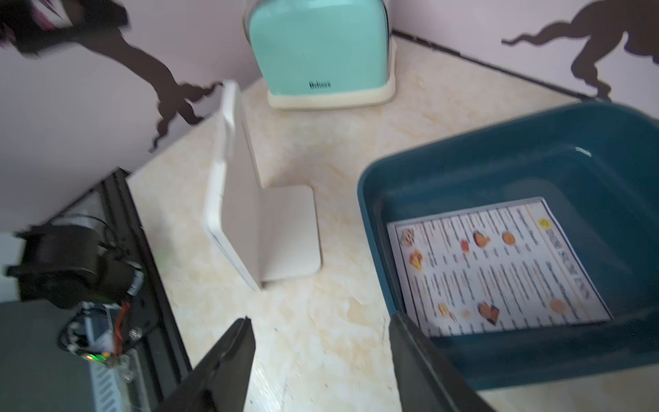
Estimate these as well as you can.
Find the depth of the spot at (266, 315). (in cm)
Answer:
About 33.5 centimetres.
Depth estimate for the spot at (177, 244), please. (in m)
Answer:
About 0.427 metres.
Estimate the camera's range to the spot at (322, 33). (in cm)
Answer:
About 37.7 centimetres.
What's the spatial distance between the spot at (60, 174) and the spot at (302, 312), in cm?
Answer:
About 61.7 centimetres.
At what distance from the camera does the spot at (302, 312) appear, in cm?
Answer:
About 32.5 centimetres.
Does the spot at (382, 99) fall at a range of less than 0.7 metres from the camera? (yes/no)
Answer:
Yes.
